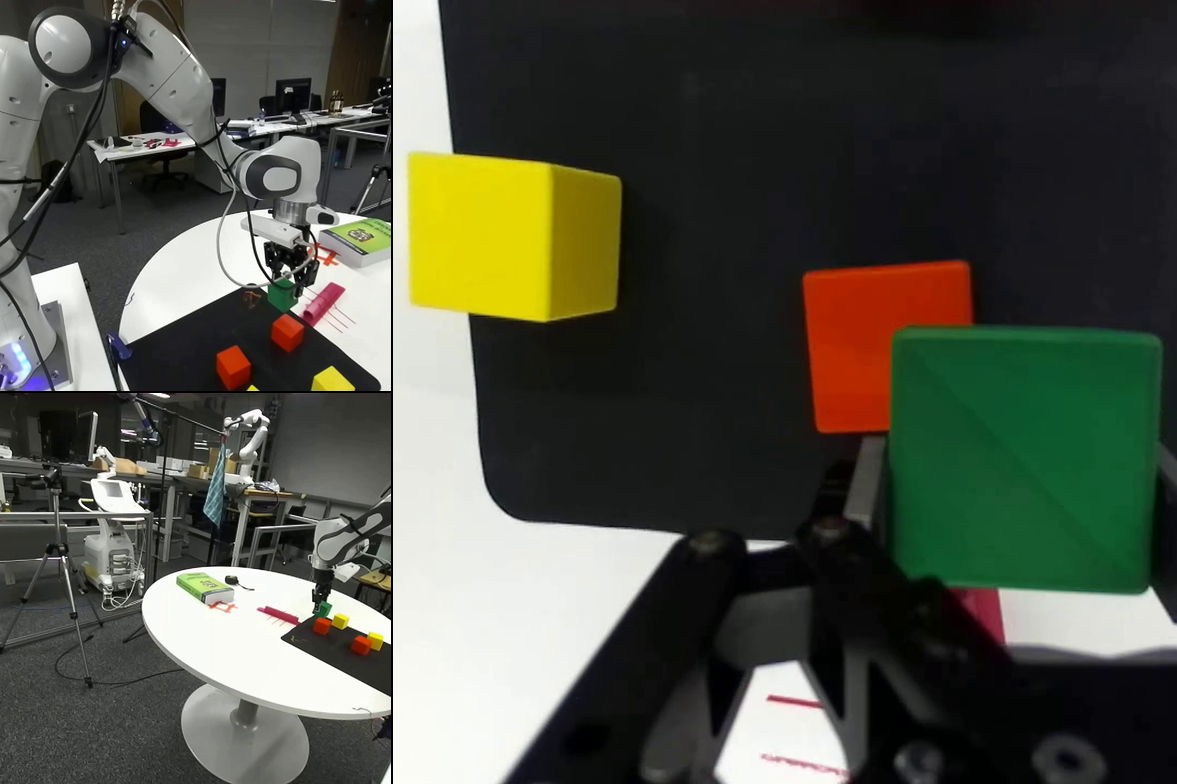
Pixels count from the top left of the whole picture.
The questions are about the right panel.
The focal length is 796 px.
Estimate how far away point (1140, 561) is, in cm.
15.3
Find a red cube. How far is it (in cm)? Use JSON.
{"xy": [853, 347], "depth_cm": 24.0}
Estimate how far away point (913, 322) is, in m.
0.235
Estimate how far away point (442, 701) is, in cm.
35.1
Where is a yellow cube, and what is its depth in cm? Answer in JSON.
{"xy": [479, 234], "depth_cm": 25.0}
